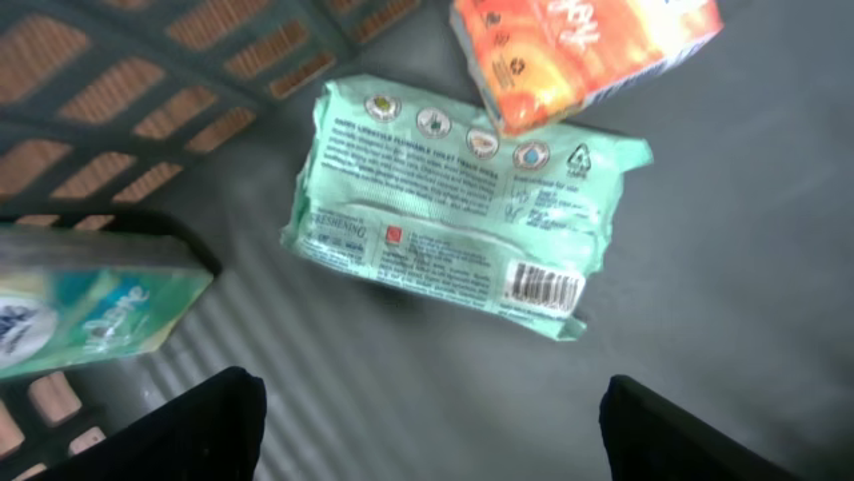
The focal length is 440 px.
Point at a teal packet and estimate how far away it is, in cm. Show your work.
Position in the image: (461, 214)
Opposite edges: (307, 164), (609, 242)
Apparent size = sqrt((609 - 307)**2 + (242 - 164)**2) = 312 px
True size ~ 11.2 cm
Distance = focal length * true size / apparent size = 440 * 11.2 / 312 = 15.8 cm
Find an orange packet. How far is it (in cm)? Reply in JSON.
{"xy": [558, 52], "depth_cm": 13.9}
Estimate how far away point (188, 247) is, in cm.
18.9
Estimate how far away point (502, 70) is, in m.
0.14
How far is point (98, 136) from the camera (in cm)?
12.5
